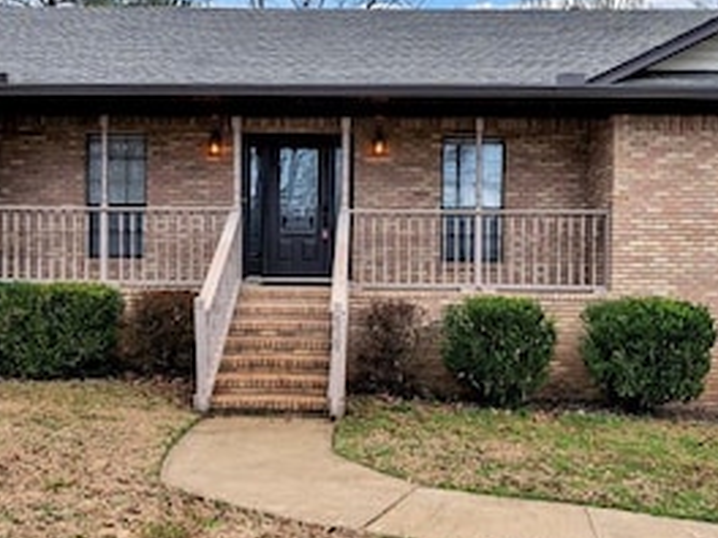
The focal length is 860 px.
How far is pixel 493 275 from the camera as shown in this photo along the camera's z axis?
454 inches

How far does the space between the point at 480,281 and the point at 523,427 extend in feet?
8.28

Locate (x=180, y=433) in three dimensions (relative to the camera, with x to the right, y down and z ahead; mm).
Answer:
(-1542, 1420, 7426)

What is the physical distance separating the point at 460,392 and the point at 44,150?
6.36 meters

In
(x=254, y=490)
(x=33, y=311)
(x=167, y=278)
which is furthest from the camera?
(x=167, y=278)

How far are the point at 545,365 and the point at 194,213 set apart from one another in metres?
4.83

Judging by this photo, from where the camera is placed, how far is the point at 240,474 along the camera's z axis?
628cm

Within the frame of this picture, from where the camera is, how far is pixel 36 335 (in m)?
9.63

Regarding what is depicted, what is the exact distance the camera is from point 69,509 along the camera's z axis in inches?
204

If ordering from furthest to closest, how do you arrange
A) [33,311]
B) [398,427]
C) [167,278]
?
[167,278]
[33,311]
[398,427]

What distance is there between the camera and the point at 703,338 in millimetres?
9259

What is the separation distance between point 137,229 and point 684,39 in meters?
7.22

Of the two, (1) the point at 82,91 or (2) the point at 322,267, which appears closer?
(1) the point at 82,91

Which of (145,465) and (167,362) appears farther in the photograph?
(167,362)

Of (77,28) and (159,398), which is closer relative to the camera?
(159,398)

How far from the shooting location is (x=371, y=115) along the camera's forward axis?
37.1ft

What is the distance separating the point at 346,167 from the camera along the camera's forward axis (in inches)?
437

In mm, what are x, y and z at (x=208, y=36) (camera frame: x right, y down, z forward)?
(-2247, -3451, 12751)

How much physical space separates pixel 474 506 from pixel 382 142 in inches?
254

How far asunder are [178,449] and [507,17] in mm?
9636

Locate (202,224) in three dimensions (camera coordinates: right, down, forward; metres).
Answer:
(-2.08, -0.60, 11.43)

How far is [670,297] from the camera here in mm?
9834

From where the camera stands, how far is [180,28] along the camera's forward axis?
1318 centimetres
